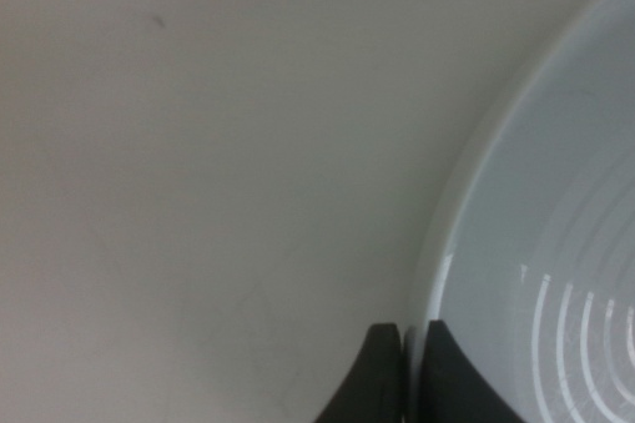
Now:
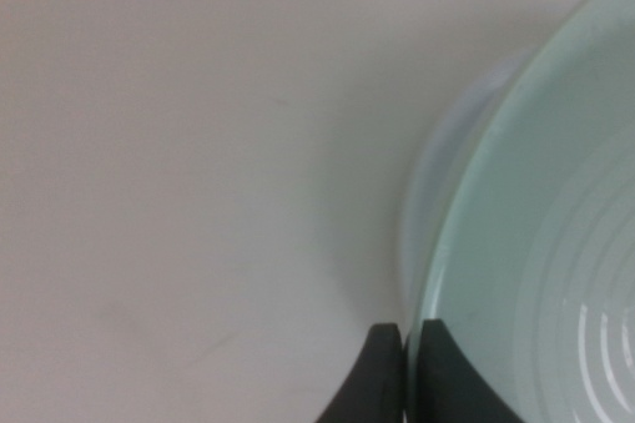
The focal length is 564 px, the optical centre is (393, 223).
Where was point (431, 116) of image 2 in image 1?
[473, 15]
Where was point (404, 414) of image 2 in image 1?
on the gripper
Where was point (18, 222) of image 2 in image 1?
out of view
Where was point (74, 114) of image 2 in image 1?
out of view
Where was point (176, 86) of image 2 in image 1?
out of view
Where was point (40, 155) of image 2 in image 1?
out of view
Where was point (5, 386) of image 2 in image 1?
out of view
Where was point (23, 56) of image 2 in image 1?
out of view
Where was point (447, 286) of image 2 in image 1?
moved
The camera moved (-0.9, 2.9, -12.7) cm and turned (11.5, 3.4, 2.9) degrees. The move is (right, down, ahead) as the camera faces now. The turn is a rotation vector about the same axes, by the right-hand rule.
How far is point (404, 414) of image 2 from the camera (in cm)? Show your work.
In image 1: it moves with the camera, so can't triangulate
Depth ≈ 11.0 cm
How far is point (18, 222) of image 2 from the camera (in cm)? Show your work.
In image 1: out of view, so can't triangulate
Depth ≈ 21.0 cm
